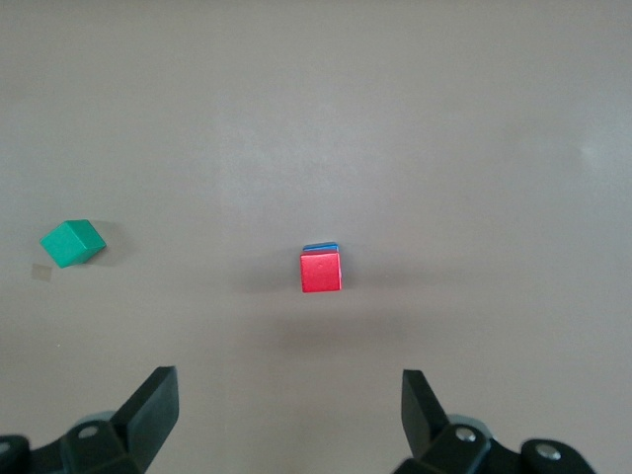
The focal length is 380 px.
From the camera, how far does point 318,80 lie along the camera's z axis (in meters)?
0.557

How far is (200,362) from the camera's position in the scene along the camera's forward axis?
0.595m

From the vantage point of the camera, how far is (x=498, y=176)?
571 mm

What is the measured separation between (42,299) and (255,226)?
0.349m

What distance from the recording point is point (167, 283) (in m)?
0.583

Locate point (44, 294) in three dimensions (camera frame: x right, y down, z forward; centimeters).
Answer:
(-42.2, 8.7, 58.4)

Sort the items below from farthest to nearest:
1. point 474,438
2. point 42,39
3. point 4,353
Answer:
point 4,353, point 42,39, point 474,438

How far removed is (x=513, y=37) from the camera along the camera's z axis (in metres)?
0.553

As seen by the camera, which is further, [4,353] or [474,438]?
[4,353]

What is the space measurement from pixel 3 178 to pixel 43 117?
11.2 centimetres

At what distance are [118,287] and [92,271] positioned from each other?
1.88 inches

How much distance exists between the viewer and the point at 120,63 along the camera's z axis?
0.553 metres

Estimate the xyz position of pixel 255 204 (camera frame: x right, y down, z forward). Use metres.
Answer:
(-0.095, -0.050, 0.573)

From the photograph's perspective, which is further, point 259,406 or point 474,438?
point 259,406

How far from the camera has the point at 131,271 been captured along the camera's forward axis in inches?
22.88

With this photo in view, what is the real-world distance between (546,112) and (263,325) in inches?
21.01

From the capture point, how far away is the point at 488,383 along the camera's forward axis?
0.600m

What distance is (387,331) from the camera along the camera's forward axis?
59.1cm

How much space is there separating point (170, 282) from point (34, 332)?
0.755ft

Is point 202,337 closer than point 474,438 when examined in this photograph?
No

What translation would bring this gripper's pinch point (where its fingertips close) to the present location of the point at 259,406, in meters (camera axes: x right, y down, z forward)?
(-0.083, 0.205, 0.437)

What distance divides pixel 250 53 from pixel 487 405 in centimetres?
65.1

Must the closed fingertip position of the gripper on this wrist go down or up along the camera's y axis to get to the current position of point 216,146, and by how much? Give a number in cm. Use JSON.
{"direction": "up", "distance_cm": 19.6}

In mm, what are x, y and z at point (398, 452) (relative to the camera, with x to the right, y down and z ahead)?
(128, 344, 610)

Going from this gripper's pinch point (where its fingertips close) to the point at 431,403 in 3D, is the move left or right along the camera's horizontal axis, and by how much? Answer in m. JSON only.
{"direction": "right", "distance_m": 0.047}

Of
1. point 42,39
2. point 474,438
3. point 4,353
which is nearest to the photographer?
point 474,438

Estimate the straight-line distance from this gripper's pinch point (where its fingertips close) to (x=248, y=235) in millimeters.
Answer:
429
